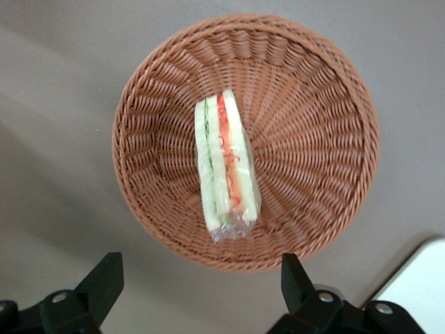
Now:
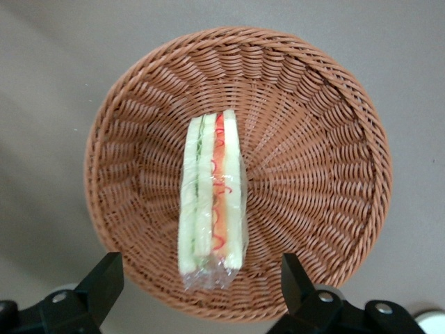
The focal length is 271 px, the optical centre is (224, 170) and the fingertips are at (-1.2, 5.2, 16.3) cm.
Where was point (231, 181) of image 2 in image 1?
[238, 151]
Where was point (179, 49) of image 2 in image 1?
[175, 45]
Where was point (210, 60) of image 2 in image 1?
[203, 49]
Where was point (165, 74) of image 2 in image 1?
[167, 68]
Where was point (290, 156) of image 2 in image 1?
[287, 122]
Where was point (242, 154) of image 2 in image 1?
[244, 127]
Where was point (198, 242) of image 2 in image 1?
[219, 204]
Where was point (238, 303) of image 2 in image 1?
[262, 255]
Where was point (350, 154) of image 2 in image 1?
[340, 112]
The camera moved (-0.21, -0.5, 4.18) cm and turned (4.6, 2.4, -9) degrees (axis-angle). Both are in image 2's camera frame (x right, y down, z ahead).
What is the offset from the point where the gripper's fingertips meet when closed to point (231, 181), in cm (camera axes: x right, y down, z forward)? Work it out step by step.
Match in image 1: (238, 151)
Lens distortion: small
Without the rotation = (238, 151) rotated by (-4.6, -2.4, 9) degrees = (228, 174)
Disparity in y = 174 - 181 = -7 px, too small to triangulate
Depth by eye ≈ 22.0 cm
Right of the camera = (x - centre x) * depth / focal length = (231 - 224) * 22.0 / 271 = 0.6 cm
Down from the camera = (y - centre y) * depth / focal length = (181 - 170) * 22.0 / 271 = 0.9 cm
From the fingertips = (right, down, depth) - fingertips = (0.6, 0.9, 22.0) - (-1.2, 5.2, 16.3) = (1.8, -4.3, 5.7) cm
Would the fingertips close on that exact spot? no
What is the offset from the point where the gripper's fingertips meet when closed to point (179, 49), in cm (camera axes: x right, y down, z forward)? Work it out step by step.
Match in image 1: (175, 45)
Lens distortion: small
Without the rotation = (175, 45) rotated by (-4.6, -2.4, 9) degrees = (183, 63)
Disparity in y = 63 - 49 = 14 px
Pixels from centre = 63 - 170 = -107 px
Depth = (focal length * move down - pixels from centre * move ahead) / disparity = (271 * (-0.5) - (-107) * 4.18) / 14 = (-135.5 - (-447.26)) / 14 = 311.76 / 14 = 22.3 cm
Right of the camera = (x - centre x) * depth / focal length = (179 - 224) * 22.3 / 271 = -3.7 cm
Down from the camera = (y - centre y) * depth / focal length = (49 - 170) * 22.3 / 271 = -10.0 cm
From the fingertips = (right, down, depth) - fingertips = (-3.7, -10.0, 22.3) - (-1.2, 5.2, 16.3) = (-2.5, -15.2, 6.0) cm
Would the fingertips close on that exact spot? no
